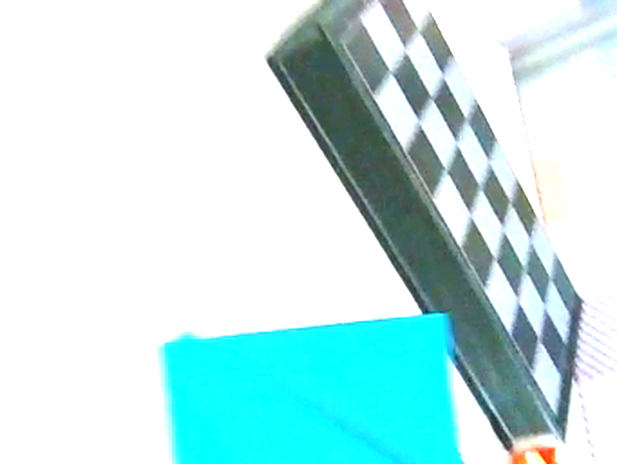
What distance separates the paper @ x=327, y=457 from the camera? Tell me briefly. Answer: 8.5 inches.
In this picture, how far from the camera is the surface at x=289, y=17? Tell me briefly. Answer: Around 19.6 inches.
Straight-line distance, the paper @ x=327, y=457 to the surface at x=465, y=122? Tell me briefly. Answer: Close to 16.5 inches.
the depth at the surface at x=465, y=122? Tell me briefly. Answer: 23.2 inches.
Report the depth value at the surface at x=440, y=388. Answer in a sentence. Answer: The camera is 8.3 inches from the surface at x=440, y=388.
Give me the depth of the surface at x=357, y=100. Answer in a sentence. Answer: The surface at x=357, y=100 sits about 18.0 inches away.
